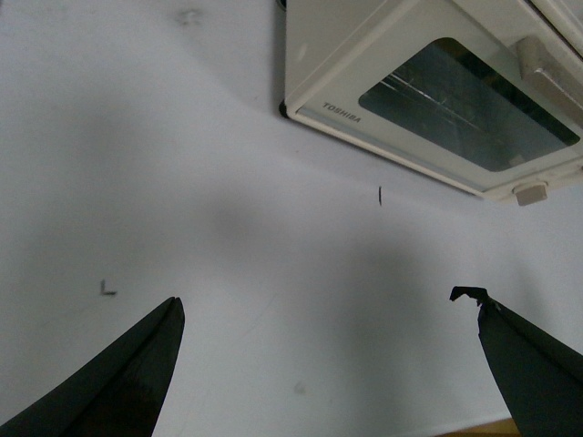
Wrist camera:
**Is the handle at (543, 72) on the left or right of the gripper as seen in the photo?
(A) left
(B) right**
(B)

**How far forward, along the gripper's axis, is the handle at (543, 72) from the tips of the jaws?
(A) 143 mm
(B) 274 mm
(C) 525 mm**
(A)

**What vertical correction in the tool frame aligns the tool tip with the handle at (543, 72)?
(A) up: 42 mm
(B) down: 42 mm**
(A)

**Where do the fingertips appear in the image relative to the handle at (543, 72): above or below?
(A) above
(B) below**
(B)

